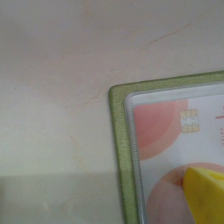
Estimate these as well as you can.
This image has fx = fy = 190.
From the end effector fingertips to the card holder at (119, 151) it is 22 mm.
